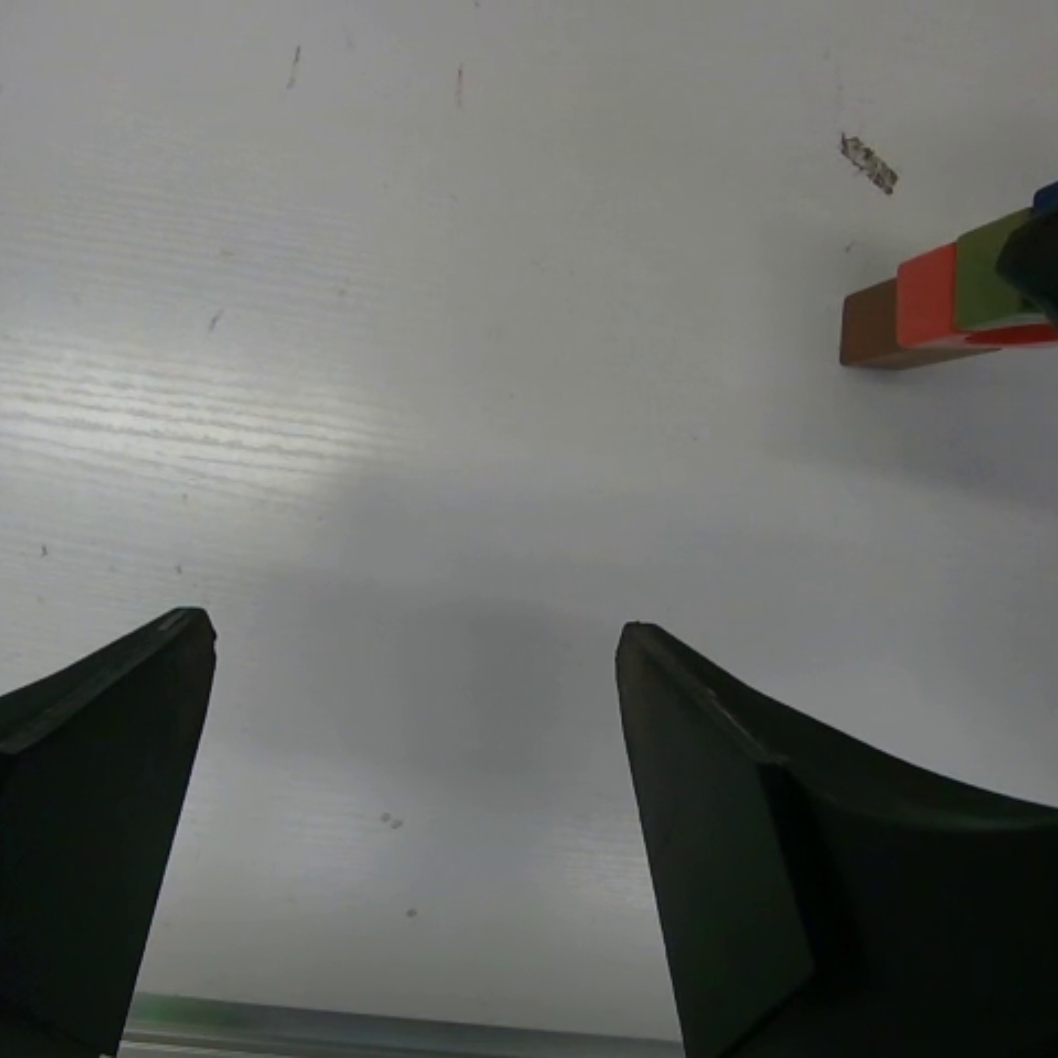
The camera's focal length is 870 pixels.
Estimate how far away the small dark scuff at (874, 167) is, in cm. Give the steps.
True size ~ 3.0 cm
Endpoints: (843, 138), (894, 186)
Size in the image = sqrt((894 - 843)**2 + (186 - 138)**2) = 70 px
Depth = focal length * true size / size in the image = 870 * 3.0 / 70 = 37.3 cm
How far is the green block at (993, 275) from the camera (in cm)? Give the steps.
True size ~ 3.1 cm
Endpoints: (987, 225), (1000, 326)
Size in the image = sqrt((1000 - 987)**2 + (326 - 225)**2) = 102 px
Depth = focal length * true size / size in the image = 870 * 3.1 / 102 = 26.4 cm
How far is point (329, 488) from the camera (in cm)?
34.4
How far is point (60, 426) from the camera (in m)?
0.332
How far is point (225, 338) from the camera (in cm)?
33.7
